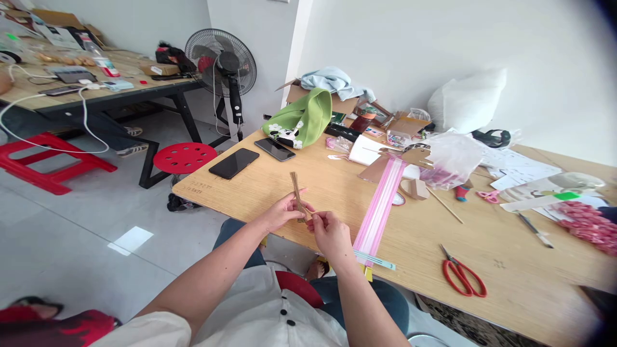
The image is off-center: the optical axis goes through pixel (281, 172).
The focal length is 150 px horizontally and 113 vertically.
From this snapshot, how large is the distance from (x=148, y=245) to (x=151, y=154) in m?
0.776

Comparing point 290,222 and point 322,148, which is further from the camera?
point 322,148

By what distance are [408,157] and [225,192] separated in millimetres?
504

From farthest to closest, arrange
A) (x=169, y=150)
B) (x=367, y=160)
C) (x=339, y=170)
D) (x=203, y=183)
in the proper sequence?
(x=169, y=150) → (x=367, y=160) → (x=339, y=170) → (x=203, y=183)

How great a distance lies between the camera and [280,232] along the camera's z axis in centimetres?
34.8

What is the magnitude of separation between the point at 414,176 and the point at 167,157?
118.2cm

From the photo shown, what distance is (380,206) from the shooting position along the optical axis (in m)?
0.374

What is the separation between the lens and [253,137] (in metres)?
0.610

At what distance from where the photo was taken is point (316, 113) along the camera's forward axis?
51.6 cm

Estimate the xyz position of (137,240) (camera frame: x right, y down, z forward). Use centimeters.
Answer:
(-90.1, 56.1, 94.1)

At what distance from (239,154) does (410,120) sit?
5.534 ft

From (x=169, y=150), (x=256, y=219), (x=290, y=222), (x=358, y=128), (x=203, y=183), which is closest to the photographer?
(x=256, y=219)

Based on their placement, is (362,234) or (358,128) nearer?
(362,234)

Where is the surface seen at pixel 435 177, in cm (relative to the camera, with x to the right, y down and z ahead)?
(55.1, 2.0, 54.0)

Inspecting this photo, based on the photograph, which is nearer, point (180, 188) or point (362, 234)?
point (362, 234)

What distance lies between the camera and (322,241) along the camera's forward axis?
0.268m

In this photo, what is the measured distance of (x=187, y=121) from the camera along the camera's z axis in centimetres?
114.8

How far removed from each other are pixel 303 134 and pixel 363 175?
287 millimetres

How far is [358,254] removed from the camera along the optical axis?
0.327 m

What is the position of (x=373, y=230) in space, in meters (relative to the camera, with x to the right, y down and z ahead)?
(0.213, 0.176, 0.350)

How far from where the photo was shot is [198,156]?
0.882 m

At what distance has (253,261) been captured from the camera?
47.9cm

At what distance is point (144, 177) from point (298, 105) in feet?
4.132
